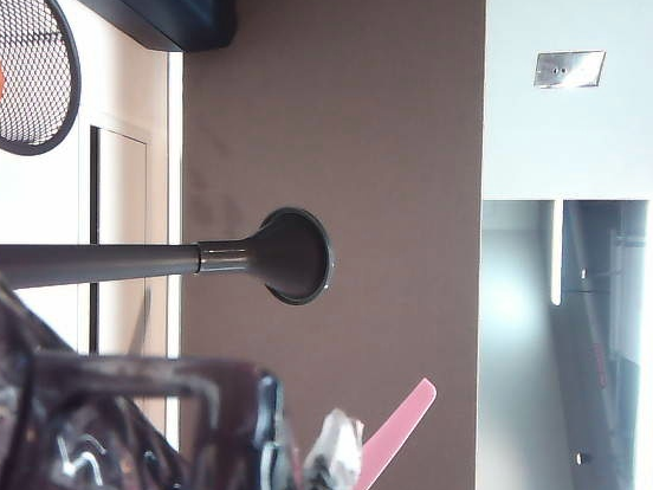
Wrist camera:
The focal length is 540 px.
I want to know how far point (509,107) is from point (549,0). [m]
0.42 meters
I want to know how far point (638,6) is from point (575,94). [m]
0.38 meters
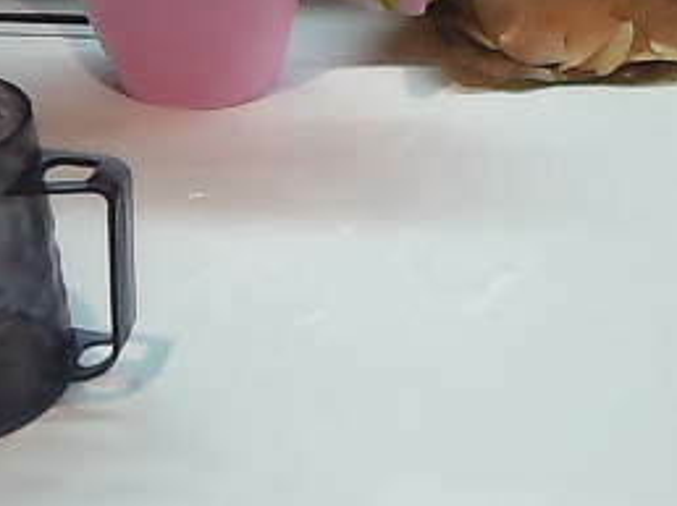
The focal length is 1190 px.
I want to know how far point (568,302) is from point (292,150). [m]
0.16 meters
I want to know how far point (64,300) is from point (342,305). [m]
0.10 meters
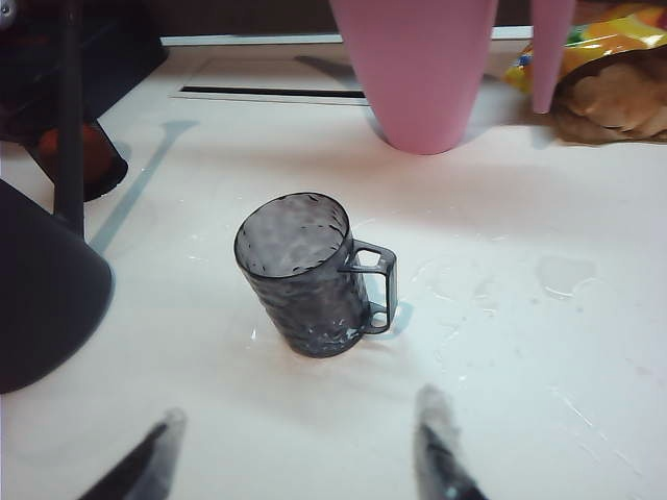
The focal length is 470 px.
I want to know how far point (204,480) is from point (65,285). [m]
0.19 meters
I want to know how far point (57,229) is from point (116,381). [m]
0.13 meters
